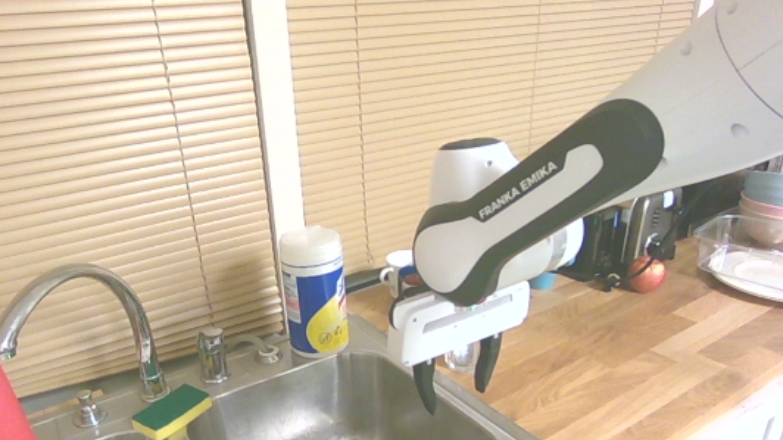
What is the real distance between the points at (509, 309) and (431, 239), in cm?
25.6
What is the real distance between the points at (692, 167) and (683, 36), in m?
0.091
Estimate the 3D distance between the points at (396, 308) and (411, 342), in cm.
4.6
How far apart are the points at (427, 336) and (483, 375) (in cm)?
14.5
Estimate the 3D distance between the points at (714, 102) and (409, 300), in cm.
37.6
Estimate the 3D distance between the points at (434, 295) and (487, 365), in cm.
15.2
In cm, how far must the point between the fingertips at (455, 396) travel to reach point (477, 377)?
4.3
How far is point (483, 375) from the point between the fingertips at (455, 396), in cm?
4.7
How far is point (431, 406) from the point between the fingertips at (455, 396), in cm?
4.9
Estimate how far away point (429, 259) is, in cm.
55.6
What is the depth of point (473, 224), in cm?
51.5
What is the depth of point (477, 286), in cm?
53.5
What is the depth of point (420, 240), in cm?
56.7
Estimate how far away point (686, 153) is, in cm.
39.8
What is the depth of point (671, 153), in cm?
40.0
